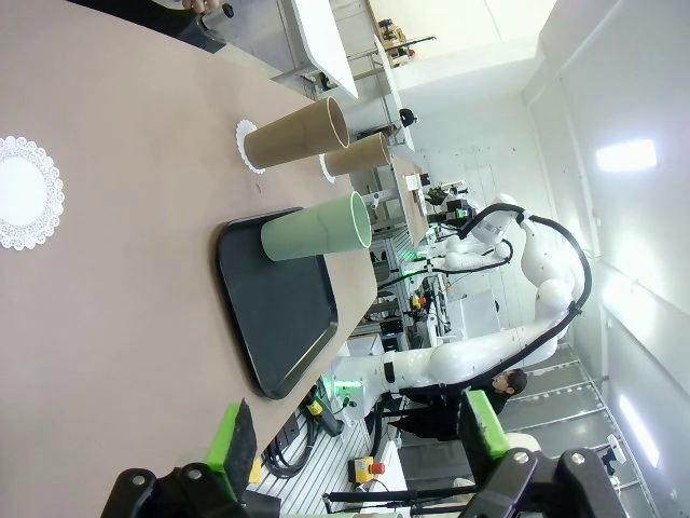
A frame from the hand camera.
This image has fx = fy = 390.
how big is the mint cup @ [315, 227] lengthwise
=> close to 17.1 cm
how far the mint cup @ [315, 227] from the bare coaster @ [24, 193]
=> 38.9 cm
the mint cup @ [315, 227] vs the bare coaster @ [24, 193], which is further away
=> The mint cup is deeper.
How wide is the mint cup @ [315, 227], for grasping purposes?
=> I'd put it at 7.0 cm.
